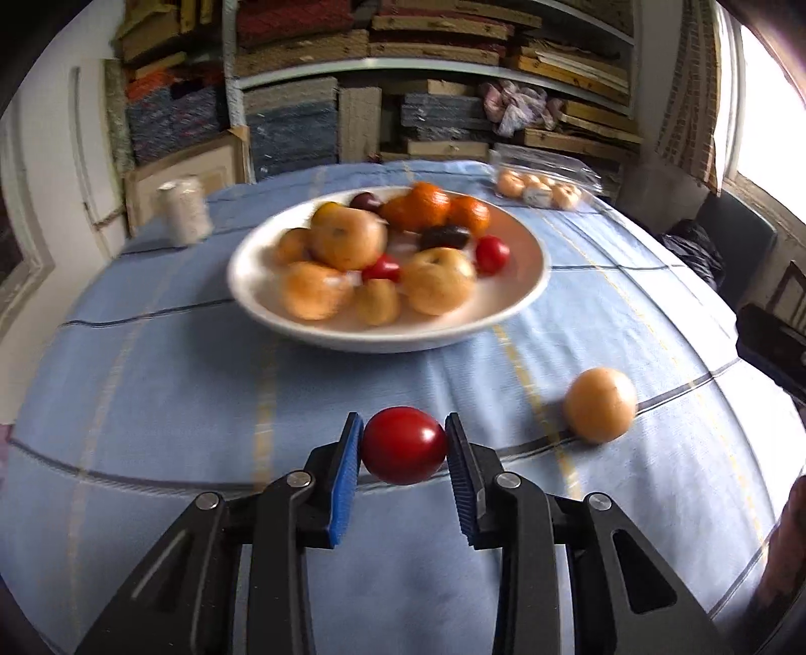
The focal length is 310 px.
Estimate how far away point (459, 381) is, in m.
0.181
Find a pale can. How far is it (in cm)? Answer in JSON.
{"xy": [184, 216], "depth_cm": 29.6}
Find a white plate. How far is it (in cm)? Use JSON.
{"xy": [529, 297], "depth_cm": 17.7}
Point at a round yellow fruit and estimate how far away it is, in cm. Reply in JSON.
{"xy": [599, 404], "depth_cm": 13.8}
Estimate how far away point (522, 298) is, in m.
0.177
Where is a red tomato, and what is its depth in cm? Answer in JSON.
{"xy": [403, 448], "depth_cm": 10.5}
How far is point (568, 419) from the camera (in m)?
0.152
